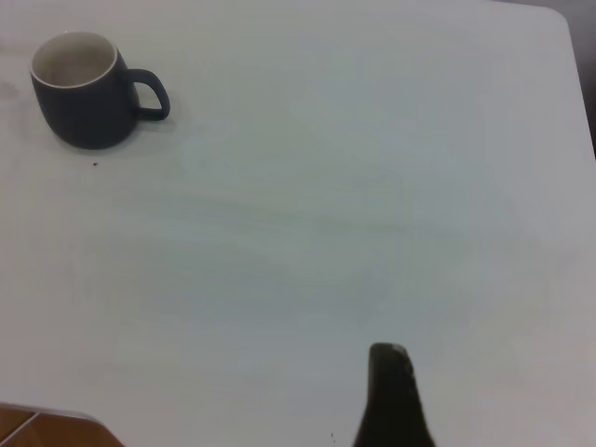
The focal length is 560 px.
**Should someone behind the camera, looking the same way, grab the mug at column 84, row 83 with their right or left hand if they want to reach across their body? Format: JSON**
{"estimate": "right"}

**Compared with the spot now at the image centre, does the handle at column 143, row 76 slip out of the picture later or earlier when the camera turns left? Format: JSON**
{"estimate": "later"}

